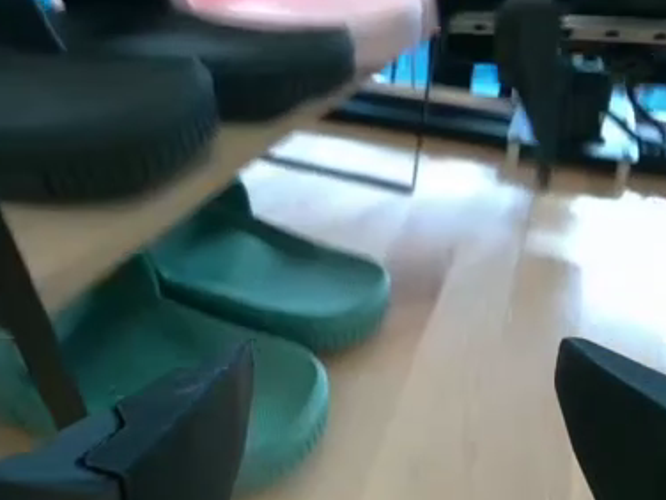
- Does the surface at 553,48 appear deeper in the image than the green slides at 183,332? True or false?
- false
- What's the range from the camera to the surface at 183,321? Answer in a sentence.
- The camera is 326 mm from the surface at 183,321.
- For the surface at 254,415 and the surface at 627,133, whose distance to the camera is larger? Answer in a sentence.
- The surface at 627,133 is farther.
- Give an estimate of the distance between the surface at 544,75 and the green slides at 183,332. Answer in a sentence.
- My estimate is 228 mm.
